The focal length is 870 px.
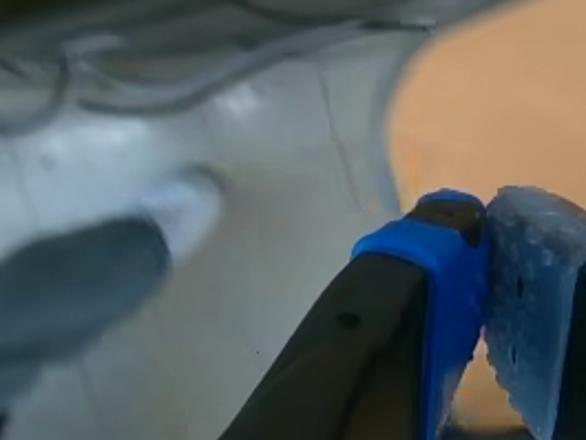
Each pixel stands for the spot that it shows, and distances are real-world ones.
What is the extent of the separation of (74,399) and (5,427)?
0.422 feet

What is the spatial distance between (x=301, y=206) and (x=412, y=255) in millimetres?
1119

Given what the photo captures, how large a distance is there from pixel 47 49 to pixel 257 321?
65.8cm

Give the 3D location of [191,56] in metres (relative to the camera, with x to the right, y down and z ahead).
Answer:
(-0.137, -0.227, 1.223)

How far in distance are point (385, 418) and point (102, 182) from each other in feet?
4.059

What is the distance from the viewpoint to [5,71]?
41.86 inches

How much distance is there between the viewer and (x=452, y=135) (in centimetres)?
37.2

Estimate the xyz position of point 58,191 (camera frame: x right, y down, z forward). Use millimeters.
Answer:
(-335, -43, 1312)

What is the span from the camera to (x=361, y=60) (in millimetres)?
1163

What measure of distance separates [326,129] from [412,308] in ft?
3.633

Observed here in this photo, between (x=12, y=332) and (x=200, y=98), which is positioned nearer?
(x=12, y=332)

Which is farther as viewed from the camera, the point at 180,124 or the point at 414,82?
the point at 180,124

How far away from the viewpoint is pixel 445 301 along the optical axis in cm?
10.6

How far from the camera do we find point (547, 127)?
0.360m

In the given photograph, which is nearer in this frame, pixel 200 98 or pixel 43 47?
pixel 43 47

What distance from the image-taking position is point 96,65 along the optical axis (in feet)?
4.122

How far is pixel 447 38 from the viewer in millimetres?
365

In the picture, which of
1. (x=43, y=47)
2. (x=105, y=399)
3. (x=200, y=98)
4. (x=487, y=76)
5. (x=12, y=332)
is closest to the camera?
(x=487, y=76)

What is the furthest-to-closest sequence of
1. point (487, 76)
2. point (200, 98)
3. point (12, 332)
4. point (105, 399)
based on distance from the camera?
point (105, 399) → point (200, 98) → point (12, 332) → point (487, 76)

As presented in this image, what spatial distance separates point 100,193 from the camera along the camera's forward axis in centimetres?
129.7

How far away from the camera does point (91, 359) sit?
1.352 meters

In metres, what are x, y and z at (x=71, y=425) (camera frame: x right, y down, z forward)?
(-0.330, 0.311, 1.380)

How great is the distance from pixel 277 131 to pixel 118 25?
0.547 metres
